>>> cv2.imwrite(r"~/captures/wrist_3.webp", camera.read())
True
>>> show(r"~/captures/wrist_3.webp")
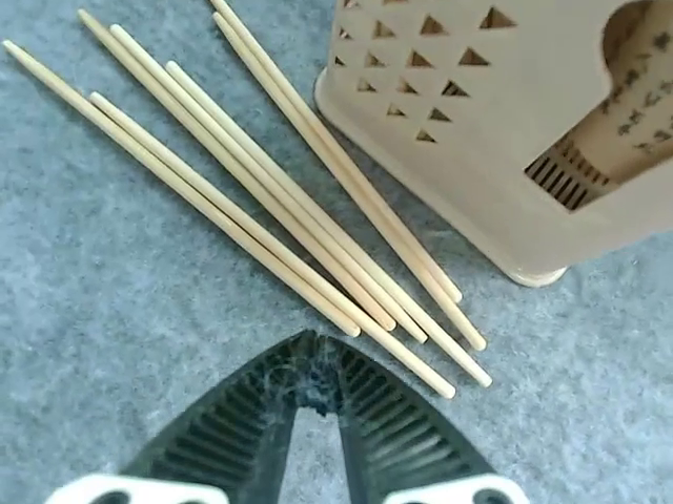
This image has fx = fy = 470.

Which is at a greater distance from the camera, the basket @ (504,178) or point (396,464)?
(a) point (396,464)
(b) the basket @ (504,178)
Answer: b
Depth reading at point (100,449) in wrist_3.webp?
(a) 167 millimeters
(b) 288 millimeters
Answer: a
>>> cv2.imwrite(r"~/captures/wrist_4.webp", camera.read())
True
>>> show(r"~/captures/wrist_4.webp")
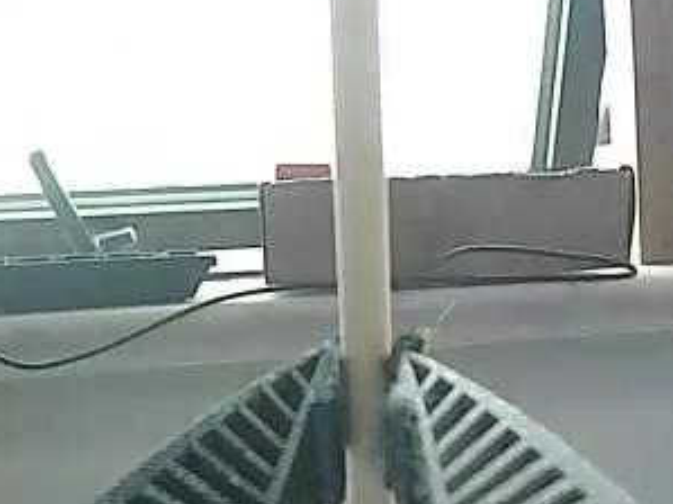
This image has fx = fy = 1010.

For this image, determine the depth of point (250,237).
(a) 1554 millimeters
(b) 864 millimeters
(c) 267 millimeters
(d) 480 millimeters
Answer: b
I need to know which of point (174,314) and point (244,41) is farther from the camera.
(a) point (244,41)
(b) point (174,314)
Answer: a
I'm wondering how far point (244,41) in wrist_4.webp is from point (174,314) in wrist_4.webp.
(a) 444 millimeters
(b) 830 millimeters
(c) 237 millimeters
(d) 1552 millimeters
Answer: a
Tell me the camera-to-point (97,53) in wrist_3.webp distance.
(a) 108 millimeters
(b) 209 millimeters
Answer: b
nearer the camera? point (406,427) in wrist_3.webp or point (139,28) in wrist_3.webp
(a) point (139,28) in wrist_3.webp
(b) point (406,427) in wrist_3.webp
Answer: b
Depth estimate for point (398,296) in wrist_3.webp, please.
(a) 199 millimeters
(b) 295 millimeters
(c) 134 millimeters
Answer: a
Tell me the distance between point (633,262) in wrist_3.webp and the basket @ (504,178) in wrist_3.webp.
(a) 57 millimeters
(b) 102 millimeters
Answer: b
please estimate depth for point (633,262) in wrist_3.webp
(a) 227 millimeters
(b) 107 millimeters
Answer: a
